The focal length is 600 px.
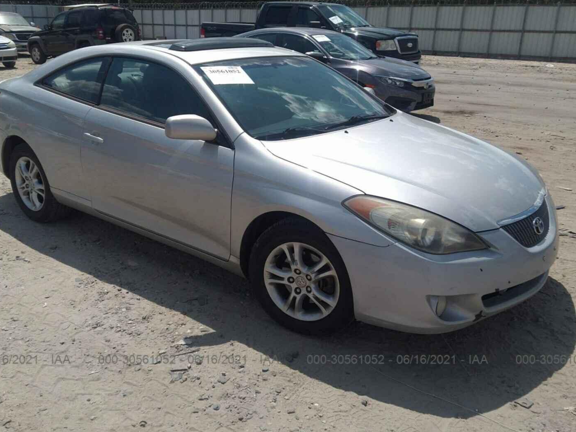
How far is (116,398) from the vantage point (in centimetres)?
318

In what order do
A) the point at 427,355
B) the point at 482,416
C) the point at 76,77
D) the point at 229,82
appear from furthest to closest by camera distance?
the point at 76,77
the point at 229,82
the point at 427,355
the point at 482,416

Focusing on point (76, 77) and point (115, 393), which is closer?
point (115, 393)

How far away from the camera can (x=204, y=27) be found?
51.6 feet

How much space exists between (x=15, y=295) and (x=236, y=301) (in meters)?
1.58

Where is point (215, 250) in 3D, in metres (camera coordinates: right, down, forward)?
(-0.48, 0.23, 3.96)

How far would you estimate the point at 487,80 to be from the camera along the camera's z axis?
725 inches

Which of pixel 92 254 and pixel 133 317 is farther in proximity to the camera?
pixel 92 254

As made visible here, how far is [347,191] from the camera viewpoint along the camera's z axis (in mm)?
3339

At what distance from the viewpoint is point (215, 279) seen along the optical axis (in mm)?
4489

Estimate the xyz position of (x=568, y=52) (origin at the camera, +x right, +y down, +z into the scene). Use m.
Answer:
(12.48, -7.29, 26.19)

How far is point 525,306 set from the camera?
403 cm

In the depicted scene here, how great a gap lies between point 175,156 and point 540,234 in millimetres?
2387

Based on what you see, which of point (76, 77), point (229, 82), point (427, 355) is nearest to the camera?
point (427, 355)

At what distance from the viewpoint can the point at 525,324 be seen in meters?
3.82

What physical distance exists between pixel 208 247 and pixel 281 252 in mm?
625

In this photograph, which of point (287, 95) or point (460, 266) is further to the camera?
point (287, 95)

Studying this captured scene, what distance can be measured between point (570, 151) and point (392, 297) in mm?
6384

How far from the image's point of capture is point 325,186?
341 centimetres

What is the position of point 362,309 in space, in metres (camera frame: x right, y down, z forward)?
(0.42, 0.52, 3.33)

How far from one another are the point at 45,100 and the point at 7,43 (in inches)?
618

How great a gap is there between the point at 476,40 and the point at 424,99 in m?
21.1

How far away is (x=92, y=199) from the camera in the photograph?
4711 millimetres
